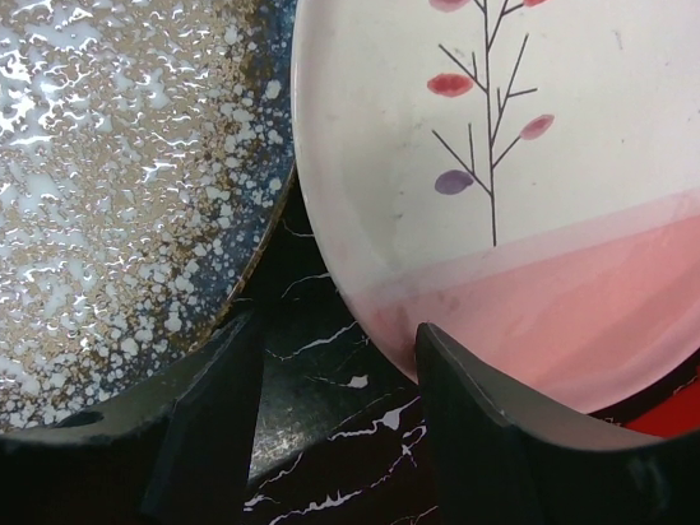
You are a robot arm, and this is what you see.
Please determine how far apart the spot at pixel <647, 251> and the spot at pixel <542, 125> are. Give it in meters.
0.068 m

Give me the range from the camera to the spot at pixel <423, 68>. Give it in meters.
0.135 m

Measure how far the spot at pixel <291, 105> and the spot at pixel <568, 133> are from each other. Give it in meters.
0.089 m

